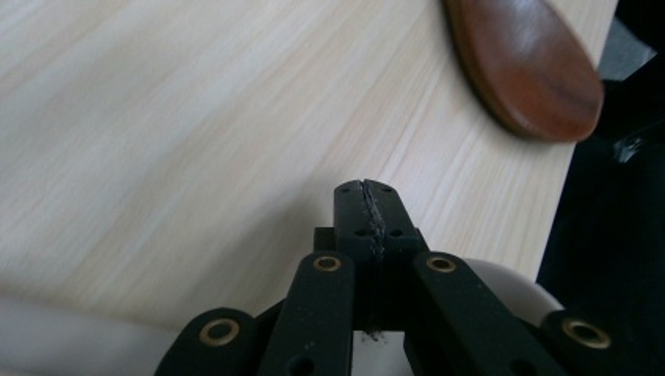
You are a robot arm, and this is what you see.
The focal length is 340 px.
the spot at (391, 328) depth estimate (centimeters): 8.2
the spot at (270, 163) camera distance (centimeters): 11.8
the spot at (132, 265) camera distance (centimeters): 9.7
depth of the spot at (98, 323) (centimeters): 9.1
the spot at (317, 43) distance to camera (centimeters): 13.6
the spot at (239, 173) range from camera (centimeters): 11.3
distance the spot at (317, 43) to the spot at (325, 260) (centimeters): 9.7
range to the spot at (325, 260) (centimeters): 7.3
